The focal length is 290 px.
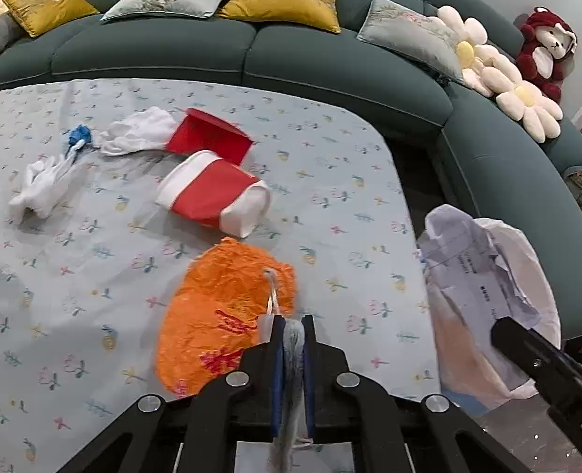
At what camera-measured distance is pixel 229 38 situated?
0.703m

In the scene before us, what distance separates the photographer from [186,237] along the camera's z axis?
251 mm

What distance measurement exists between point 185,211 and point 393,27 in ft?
3.523

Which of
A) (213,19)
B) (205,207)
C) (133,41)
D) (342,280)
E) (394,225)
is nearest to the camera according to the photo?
(205,207)

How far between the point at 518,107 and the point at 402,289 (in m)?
1.312

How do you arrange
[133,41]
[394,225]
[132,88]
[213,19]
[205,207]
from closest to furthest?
1. [205,207]
2. [394,225]
3. [132,88]
4. [133,41]
5. [213,19]

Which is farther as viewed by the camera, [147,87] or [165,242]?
[147,87]

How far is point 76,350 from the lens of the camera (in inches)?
6.64

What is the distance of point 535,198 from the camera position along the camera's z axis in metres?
0.588

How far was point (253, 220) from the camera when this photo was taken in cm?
25.4

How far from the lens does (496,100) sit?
3.187 ft

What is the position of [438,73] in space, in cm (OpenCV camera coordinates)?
(56.1, -63.3, 87.1)

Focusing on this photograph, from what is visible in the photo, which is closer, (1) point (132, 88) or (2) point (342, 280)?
(2) point (342, 280)

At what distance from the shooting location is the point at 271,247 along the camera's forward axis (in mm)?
265

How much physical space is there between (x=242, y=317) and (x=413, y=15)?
1278 mm

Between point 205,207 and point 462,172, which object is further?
point 462,172

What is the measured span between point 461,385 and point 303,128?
38.5 cm

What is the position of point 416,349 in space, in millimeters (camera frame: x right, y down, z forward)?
(119, 106, 238)

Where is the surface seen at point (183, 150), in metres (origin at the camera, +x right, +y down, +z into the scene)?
(-0.121, -0.097, 0.298)

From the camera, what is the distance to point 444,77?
88.0cm

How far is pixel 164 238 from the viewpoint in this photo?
0.245 metres

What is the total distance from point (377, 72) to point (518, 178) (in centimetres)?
52.7
